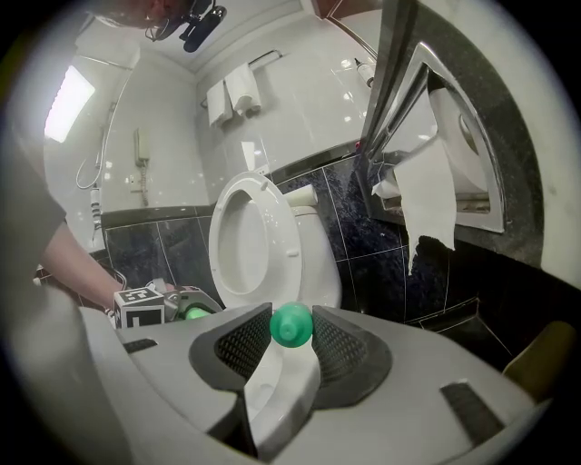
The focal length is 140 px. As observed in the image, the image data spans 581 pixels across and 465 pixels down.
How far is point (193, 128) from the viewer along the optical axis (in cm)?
69.6

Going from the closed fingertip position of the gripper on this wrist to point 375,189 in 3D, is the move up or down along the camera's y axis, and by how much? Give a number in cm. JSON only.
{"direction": "up", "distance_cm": 14.7}

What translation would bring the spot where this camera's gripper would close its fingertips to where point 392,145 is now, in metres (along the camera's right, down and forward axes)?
(0.162, -0.191, 0.055)

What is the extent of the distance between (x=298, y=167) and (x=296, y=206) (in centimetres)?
19.4

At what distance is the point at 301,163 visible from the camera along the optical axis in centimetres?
54.7

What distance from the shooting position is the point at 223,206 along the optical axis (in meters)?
0.428

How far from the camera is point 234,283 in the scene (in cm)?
40.1

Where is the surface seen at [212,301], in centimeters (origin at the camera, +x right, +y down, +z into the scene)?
(-15.9, 13.5, 23.6)

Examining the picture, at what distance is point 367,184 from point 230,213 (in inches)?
18.98

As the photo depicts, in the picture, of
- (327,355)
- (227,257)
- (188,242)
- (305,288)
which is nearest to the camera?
(327,355)

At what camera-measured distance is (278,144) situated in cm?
56.6

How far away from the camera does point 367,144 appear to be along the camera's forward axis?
10.56 inches

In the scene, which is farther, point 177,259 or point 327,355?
point 177,259

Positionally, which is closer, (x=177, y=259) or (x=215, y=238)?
(x=215, y=238)

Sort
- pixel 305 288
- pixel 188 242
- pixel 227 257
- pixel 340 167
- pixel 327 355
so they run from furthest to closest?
pixel 188 242, pixel 340 167, pixel 227 257, pixel 305 288, pixel 327 355

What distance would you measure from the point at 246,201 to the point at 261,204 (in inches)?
3.97

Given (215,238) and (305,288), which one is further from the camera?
(215,238)

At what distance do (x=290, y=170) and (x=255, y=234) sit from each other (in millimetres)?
340

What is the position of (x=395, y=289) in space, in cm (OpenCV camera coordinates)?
(45.1, 24.0, 49.3)

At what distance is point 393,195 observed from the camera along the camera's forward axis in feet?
0.768

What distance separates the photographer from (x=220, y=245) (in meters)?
0.427

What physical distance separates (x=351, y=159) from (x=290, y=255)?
0.451 meters

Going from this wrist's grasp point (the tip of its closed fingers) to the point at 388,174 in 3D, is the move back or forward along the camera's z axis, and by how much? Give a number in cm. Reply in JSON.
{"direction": "forward", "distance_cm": 10.3}

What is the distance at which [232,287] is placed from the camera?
38.3 centimetres

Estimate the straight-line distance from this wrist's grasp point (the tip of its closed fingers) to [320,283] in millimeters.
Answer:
332

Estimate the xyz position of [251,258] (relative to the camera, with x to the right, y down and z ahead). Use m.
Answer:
(-0.128, 0.076, 0.421)

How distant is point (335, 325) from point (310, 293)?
327 millimetres
